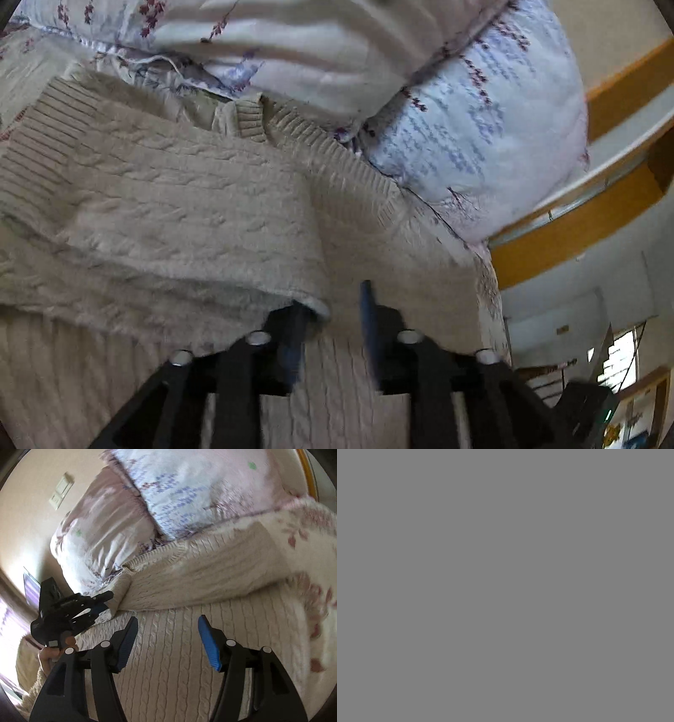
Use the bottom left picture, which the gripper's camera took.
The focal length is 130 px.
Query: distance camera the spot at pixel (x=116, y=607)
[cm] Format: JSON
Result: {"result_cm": 26.5}
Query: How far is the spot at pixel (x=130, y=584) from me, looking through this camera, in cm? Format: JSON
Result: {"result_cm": 32.0}
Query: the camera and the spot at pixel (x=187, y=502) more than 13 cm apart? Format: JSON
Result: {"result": true}
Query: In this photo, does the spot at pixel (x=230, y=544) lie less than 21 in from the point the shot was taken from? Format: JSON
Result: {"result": true}
